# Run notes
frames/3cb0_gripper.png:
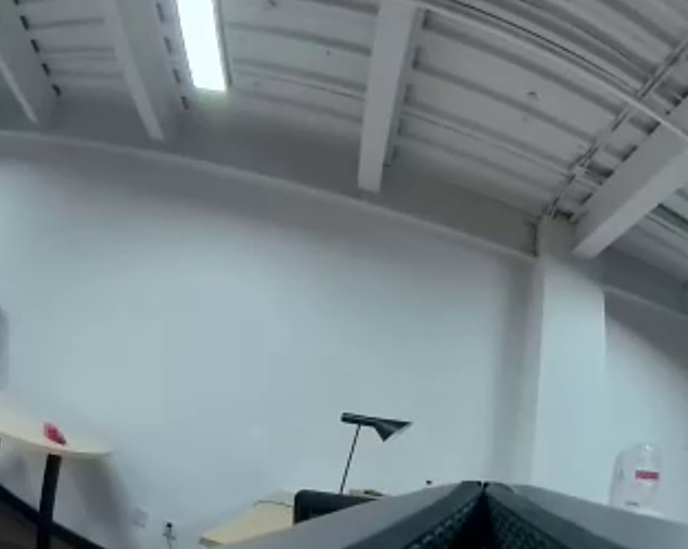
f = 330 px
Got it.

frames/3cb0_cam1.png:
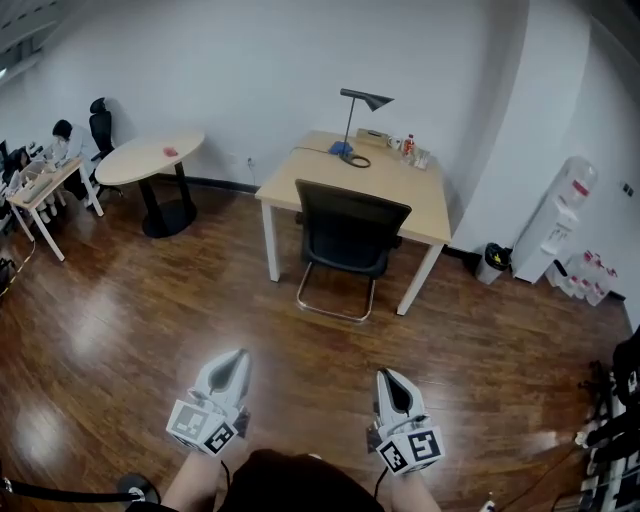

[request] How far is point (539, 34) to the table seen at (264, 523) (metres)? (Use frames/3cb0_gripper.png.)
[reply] Approx. 2.46 m
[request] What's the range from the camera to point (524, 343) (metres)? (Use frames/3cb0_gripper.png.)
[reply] Approx. 1.99 m
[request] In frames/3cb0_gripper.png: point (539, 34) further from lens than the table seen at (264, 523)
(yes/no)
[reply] Yes
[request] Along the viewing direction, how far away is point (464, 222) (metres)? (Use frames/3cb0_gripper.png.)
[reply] Approx. 2.33 m
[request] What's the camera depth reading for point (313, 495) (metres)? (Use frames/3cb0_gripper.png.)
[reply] Approx. 0.72 m
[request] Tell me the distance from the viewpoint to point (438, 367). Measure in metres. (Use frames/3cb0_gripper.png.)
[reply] Approx. 1.95 m
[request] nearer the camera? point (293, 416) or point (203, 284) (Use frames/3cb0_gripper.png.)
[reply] Point (293, 416)
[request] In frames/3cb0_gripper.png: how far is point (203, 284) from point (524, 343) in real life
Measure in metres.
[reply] Approx. 2.19 m
